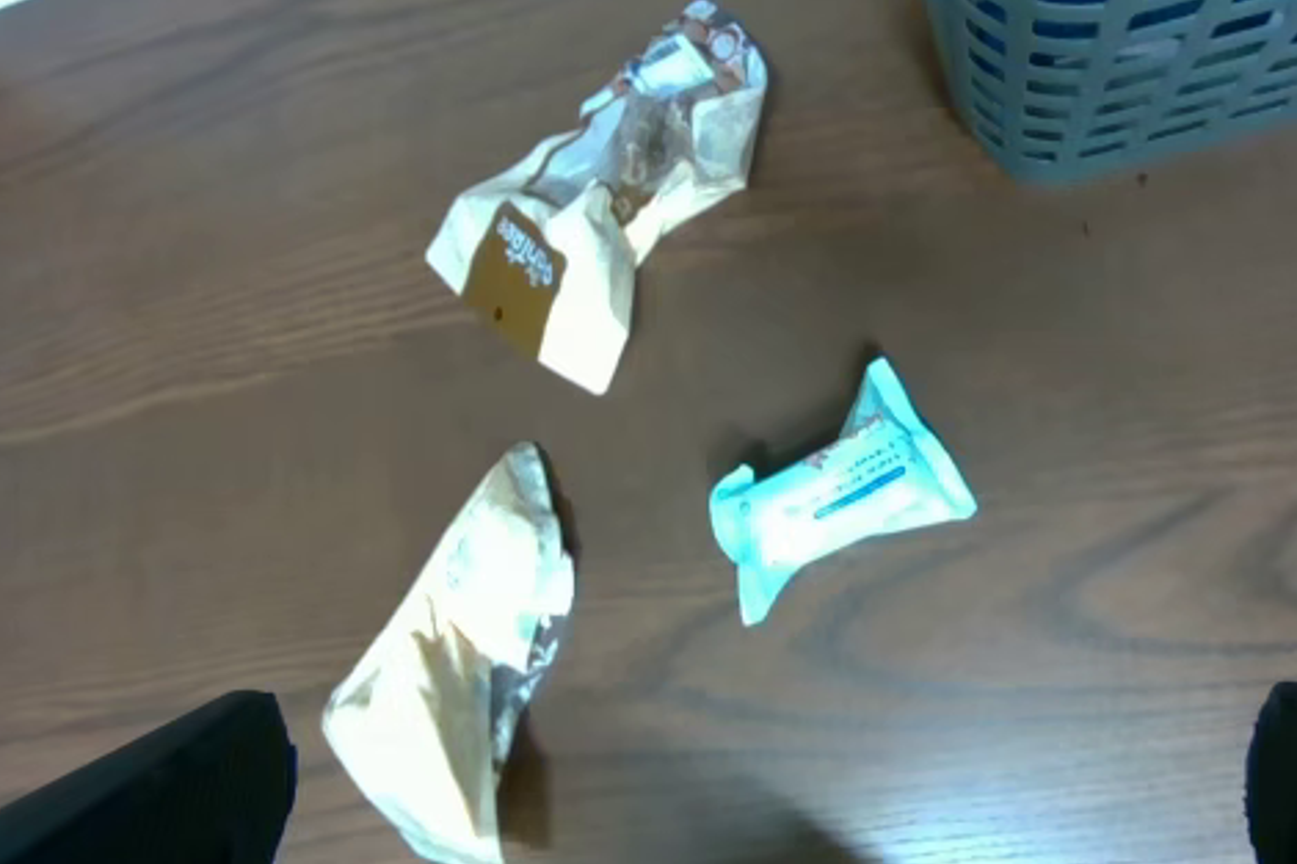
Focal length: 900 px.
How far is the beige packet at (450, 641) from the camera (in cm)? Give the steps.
True size: about 17.9 cm
Endpoints: (413, 847), (479, 483)
Apparent size = sqrt((479 - 413)^2 + (847 - 483)^2) = 370 px
Distance = focal length * true size / apparent size = 900 * 17.9 / 370 = 43.5 cm
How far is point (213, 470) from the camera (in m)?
0.545
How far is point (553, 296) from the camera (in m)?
0.478
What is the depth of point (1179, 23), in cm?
31.2
